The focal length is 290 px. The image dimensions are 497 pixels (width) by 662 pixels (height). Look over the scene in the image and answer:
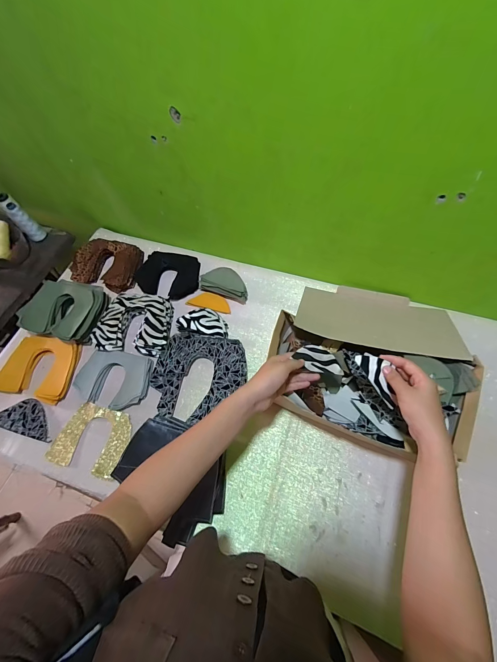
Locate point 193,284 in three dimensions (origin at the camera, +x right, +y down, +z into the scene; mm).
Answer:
(-138, -118, 723)

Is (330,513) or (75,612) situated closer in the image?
(75,612)

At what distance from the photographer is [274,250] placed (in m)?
0.668

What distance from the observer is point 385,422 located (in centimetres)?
47.9

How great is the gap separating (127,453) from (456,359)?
0.615 meters

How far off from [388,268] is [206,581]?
1.995ft

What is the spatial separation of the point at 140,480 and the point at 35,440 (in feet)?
1.280

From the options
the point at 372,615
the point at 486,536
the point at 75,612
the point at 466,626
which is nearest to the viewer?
the point at 75,612

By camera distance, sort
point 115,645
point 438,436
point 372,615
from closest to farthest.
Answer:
point 115,645
point 438,436
point 372,615

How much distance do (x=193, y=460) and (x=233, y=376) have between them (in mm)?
239

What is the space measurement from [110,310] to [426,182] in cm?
65.8

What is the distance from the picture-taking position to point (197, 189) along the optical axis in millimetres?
609

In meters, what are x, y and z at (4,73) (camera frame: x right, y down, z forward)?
(-0.441, -0.465, 0.517)

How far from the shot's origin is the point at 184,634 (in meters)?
0.197

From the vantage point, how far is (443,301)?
624 mm

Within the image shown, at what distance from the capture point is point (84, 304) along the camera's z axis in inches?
26.12

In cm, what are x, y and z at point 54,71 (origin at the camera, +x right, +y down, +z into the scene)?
(-33.3, -44.5, 49.0)

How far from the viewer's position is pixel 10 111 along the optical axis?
581 mm

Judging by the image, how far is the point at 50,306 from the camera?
660 mm

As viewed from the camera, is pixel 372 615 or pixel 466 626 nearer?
pixel 466 626

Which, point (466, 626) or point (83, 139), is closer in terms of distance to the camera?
point (466, 626)

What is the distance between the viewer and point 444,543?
0.309m

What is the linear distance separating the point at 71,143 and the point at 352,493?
887 millimetres
